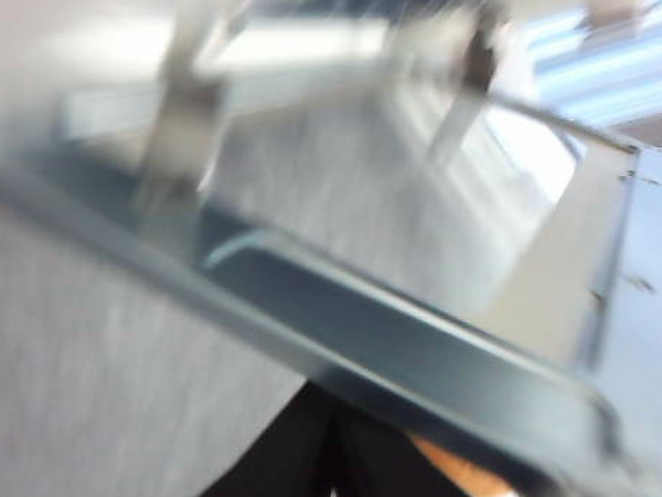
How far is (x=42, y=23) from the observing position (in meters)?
0.149

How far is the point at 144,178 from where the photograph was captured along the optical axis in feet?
0.419

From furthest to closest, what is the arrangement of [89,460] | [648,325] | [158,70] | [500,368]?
[89,460] > [158,70] > [648,325] > [500,368]

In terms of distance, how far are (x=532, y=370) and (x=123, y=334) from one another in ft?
0.561

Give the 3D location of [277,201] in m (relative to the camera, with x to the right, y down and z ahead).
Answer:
(-0.027, -0.024, 0.329)

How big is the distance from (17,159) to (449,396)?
0.096 meters

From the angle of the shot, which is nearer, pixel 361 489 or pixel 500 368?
pixel 361 489

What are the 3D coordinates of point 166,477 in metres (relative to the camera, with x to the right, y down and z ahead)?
(-0.061, 0.085, 0.245)

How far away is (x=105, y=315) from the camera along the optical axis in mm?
231

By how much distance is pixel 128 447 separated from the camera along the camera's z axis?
0.232m

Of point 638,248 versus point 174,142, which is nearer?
point 174,142

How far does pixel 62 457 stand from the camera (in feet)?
0.689

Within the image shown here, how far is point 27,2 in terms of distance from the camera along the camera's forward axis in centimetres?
14.0

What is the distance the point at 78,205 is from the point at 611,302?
0.360 feet

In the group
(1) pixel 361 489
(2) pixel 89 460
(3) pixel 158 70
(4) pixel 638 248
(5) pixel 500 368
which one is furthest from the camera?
(2) pixel 89 460

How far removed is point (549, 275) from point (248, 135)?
0.643 ft

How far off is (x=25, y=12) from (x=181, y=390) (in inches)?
6.21

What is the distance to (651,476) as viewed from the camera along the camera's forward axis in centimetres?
9.6

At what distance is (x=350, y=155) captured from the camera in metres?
0.399

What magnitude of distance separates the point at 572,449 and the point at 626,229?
10.3 cm

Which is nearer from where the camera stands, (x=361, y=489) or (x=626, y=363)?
(x=361, y=489)

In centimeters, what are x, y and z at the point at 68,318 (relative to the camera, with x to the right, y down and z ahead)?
(-8.7, 2.3, 21.8)

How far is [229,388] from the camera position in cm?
28.1
